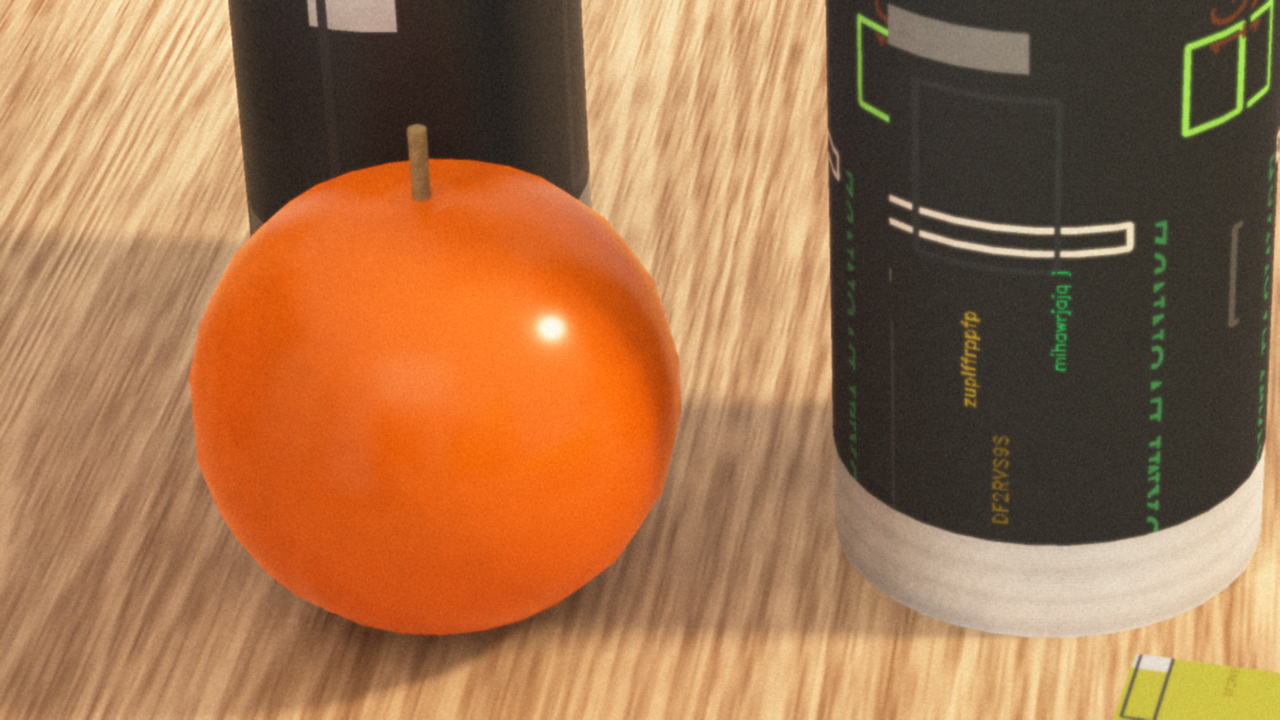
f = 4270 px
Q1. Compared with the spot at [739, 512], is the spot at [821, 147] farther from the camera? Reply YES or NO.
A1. YES

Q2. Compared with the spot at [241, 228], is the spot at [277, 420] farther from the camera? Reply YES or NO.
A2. NO

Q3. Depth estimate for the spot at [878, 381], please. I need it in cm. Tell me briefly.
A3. About 57.2 cm from the camera.

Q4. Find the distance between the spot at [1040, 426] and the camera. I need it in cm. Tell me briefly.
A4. The camera is 56.1 cm from the spot at [1040, 426].

